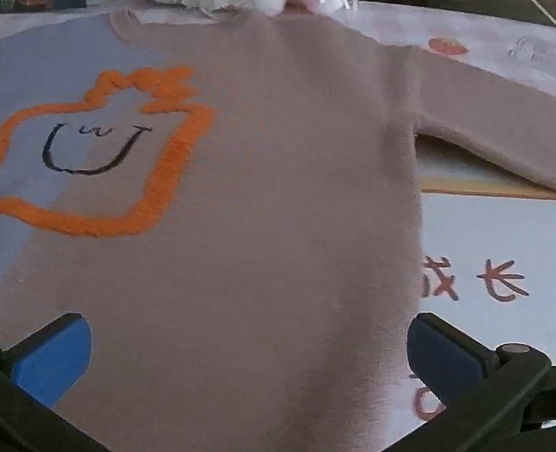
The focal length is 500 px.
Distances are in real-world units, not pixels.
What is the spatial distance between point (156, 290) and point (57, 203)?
8.6 cm

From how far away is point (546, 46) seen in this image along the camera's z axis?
1.452ft

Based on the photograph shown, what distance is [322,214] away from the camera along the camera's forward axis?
9.66 inches

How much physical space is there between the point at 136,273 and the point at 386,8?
1.336 ft

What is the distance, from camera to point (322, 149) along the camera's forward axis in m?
0.285

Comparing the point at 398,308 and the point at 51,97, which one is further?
the point at 51,97

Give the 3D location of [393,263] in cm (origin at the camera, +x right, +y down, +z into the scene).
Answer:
(5.1, 1.7, 22.1)

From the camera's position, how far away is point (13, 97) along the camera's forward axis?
0.336 meters

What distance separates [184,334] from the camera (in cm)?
19.8

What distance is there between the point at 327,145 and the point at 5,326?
0.193m

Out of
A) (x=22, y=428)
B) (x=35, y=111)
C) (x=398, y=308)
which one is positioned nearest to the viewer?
(x=22, y=428)

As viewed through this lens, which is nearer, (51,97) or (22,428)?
(22,428)

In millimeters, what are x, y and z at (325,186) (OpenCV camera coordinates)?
(24, -20, 260)

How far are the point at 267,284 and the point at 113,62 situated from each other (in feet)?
0.831

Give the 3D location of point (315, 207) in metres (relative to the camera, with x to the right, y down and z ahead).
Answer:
(0.018, -0.009, 0.249)

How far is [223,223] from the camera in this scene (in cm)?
24.3

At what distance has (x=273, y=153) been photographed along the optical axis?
0.282 meters

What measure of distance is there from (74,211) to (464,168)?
22.2 centimetres

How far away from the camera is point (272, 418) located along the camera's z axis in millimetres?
171

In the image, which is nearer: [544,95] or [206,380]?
[206,380]

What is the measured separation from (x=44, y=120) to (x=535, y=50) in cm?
44.0

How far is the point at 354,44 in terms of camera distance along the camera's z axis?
0.385 m

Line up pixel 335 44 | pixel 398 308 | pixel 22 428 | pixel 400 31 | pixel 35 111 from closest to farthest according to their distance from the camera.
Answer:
1. pixel 22 428
2. pixel 398 308
3. pixel 35 111
4. pixel 335 44
5. pixel 400 31
